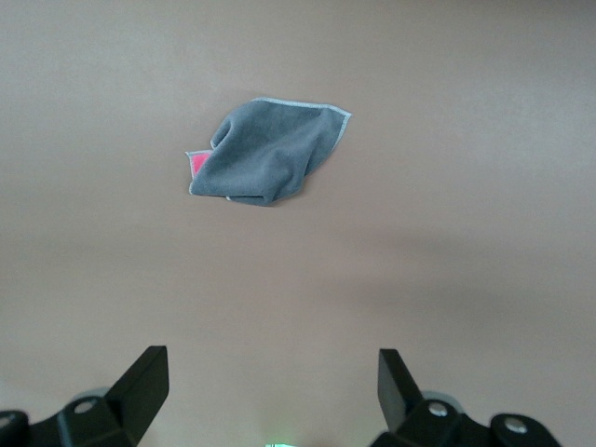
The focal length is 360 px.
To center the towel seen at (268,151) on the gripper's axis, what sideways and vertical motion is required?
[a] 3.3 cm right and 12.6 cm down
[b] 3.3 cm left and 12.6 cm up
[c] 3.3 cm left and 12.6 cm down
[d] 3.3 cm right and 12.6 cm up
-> [b]
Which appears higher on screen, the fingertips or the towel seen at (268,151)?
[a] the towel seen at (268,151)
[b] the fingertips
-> [a]
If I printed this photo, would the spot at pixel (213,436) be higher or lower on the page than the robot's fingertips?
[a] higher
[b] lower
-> [b]
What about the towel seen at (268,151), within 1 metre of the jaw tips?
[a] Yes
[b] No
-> [a]
